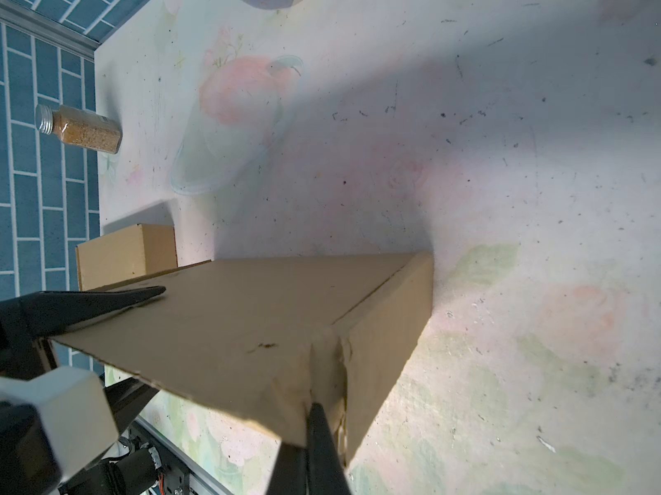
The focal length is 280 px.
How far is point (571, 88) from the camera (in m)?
0.181
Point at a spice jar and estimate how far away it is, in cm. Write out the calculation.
Pixel: (80, 128)
Edges: (74, 145), (82, 110)
Size in the image = √((82 - 74)² + (145 - 110)²) = 36 px
Actual size ≈ 6.1 cm
Depth = focal length · actual size / size in the image = 280 · 6.1 / 36 = 47.4 cm
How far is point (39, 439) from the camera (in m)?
0.091
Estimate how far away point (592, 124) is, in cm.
17.7
